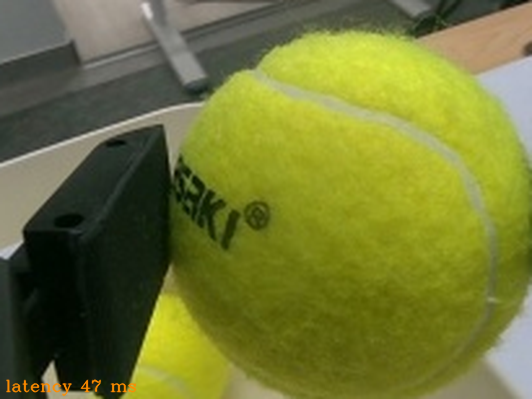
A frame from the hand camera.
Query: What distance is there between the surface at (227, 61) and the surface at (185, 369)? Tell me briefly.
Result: They're about 1579 mm apart.
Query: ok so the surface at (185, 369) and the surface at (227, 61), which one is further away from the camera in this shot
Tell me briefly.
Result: The surface at (227, 61) is more distant.
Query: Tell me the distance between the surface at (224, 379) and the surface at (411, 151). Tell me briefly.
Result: Around 222 mm, point to point.
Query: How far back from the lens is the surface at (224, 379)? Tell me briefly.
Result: 267 mm from the camera.
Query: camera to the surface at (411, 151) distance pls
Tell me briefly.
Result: Roughly 68 mm.
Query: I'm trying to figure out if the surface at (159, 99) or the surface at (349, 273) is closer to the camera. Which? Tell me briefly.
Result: The surface at (349, 273) is closer to the camera.
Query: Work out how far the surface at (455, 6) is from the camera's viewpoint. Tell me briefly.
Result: The depth is 1887 mm.
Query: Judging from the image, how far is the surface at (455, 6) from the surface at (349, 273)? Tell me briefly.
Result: roughly 2040 mm
